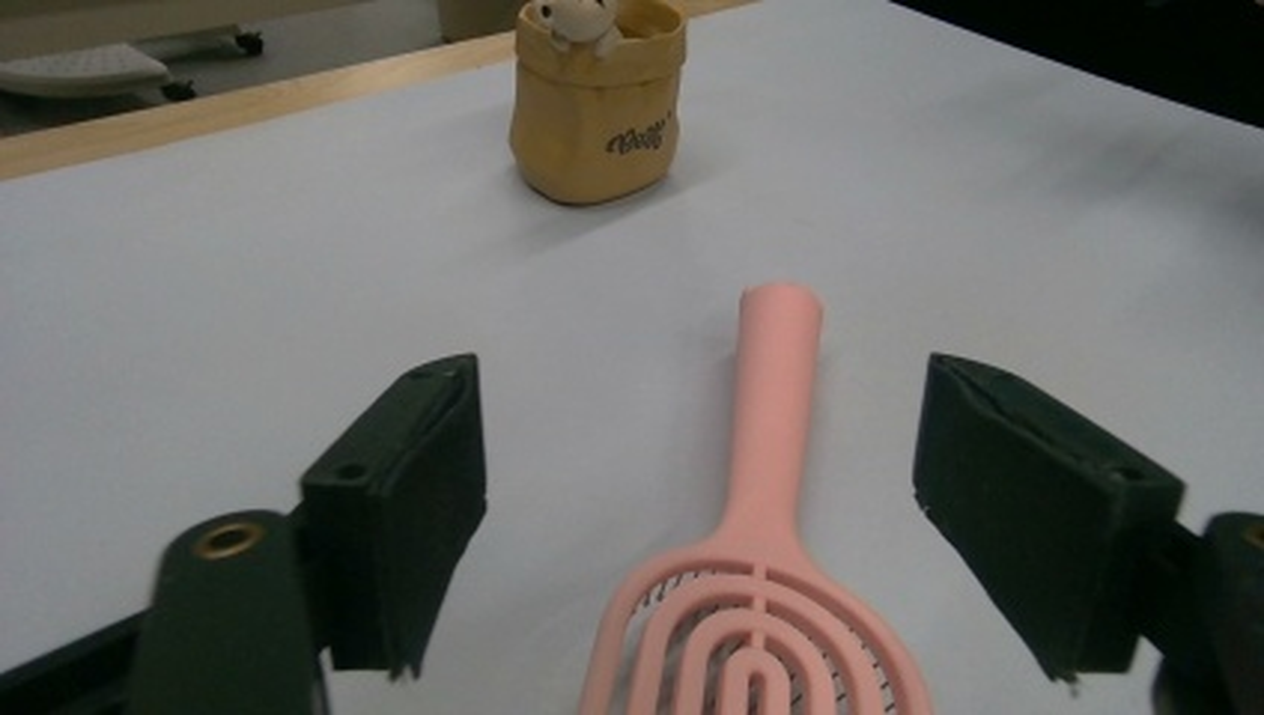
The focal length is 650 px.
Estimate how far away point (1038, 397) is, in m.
0.082
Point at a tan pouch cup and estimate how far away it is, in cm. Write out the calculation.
Location: (594, 132)
Edge pixels: (515, 96), (676, 106)
Size in pixels = √((676 - 515)² + (106 - 96)²) = 161 px
Real size ≈ 7.6 cm
Depth = focal length × real size / size in pixels = 650 × 7.6 / 161 = 30.7 cm
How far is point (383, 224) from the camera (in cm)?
29.9
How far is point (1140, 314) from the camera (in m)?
0.292
